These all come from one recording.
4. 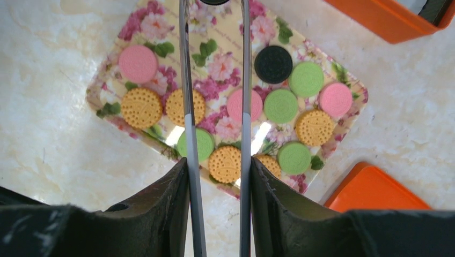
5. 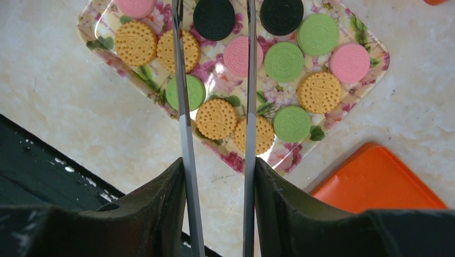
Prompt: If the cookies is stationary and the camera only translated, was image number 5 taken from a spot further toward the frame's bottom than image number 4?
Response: yes

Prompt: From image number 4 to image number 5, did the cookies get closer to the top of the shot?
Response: yes

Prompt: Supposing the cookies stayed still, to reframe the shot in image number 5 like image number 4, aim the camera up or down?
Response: up

